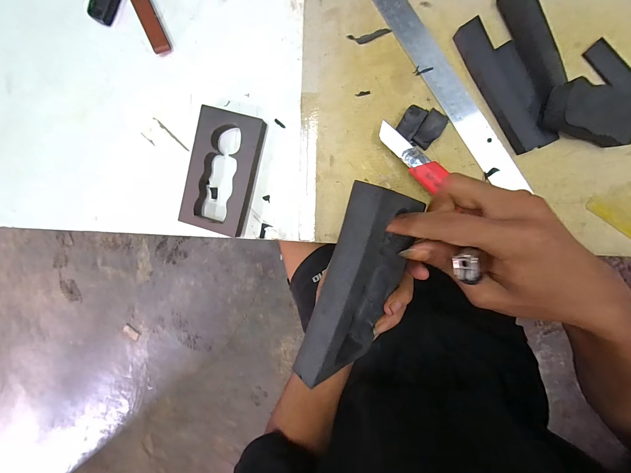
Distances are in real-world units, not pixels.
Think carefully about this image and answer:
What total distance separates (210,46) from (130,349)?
53.67 inches

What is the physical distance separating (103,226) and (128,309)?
1.05 m

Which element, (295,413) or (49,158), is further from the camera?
(49,158)

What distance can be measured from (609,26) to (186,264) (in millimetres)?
1226

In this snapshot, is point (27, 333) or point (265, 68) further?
point (27, 333)

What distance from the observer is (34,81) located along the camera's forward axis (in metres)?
0.35

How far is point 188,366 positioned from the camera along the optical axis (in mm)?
1175

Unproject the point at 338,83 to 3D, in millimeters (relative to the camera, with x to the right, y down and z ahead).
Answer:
(26, -176, 306)

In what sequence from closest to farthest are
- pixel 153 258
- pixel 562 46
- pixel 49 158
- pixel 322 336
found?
pixel 322 336 → pixel 562 46 → pixel 49 158 → pixel 153 258

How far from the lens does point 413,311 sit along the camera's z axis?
0.40m

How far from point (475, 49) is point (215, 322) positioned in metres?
1.20

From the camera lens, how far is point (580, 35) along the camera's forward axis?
0.28 meters

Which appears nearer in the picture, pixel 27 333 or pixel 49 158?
pixel 49 158

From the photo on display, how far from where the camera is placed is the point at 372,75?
11.84 inches

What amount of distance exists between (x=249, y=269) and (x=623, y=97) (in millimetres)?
1012

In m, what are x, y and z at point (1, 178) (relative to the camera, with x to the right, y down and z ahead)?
(-0.447, -0.083, 0.378)

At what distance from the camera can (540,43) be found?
0.859 ft

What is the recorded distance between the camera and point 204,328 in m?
1.14

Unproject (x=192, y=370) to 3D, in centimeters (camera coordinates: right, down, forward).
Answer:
(-54.7, 59.6, 118.3)

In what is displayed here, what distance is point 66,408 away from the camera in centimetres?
136.3

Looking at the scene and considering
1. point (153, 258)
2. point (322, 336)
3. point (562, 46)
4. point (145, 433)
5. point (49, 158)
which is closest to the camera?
point (322, 336)

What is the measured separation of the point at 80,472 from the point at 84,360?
77.7 cm

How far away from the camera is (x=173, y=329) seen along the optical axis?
117.2 centimetres
